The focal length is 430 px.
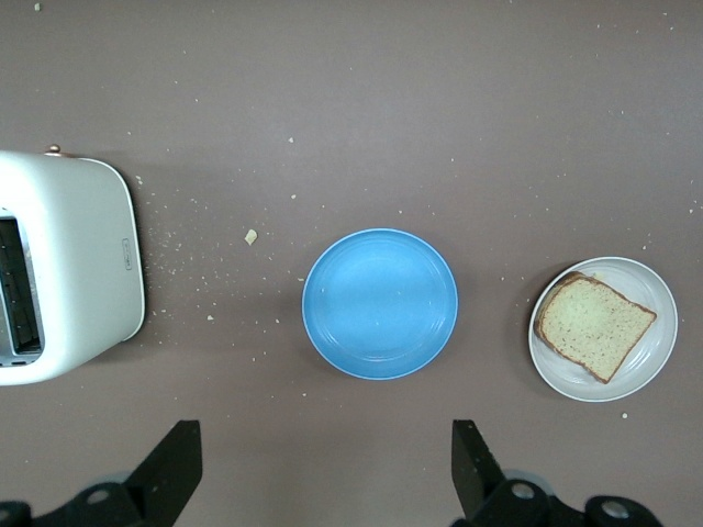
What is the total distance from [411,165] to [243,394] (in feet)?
1.244

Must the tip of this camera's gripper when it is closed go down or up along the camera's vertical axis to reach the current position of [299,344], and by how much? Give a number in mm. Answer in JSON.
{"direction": "down", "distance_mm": 40}

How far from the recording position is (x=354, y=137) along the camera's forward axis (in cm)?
53.0

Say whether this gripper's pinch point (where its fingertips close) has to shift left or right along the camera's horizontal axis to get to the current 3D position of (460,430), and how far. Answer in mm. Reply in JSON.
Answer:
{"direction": "right", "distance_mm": 45}

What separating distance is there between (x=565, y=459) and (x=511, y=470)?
79mm

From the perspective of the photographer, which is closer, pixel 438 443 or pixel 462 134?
pixel 462 134

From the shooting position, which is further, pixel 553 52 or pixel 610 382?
pixel 610 382

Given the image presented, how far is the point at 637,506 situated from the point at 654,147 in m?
0.587

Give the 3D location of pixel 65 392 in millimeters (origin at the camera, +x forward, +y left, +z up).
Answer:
(574, 394, -169)

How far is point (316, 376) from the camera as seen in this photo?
57.9 cm

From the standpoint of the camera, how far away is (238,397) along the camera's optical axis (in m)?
0.581

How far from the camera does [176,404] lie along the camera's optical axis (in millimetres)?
580

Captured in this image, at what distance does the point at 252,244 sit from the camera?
0.548 meters

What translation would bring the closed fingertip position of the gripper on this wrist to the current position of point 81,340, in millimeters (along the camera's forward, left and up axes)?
(255, 261, -10)

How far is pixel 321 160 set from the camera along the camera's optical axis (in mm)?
534

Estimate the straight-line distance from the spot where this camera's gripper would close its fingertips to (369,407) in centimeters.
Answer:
44.4

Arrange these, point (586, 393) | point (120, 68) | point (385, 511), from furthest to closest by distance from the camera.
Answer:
point (385, 511) → point (586, 393) → point (120, 68)

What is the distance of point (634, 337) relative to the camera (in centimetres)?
55.9

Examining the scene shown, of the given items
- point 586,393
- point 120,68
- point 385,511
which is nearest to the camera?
point 120,68

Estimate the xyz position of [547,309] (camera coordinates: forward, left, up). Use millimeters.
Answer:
(549, -249, -53)

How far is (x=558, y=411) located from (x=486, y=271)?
230 millimetres

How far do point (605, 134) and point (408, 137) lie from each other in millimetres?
253

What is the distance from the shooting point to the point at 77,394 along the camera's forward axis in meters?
0.575

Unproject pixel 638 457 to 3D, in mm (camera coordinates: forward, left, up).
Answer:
(609, -410, -273)

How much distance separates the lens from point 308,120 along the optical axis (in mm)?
526

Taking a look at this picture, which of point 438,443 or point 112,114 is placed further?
point 438,443

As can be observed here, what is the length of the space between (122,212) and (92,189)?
54 mm
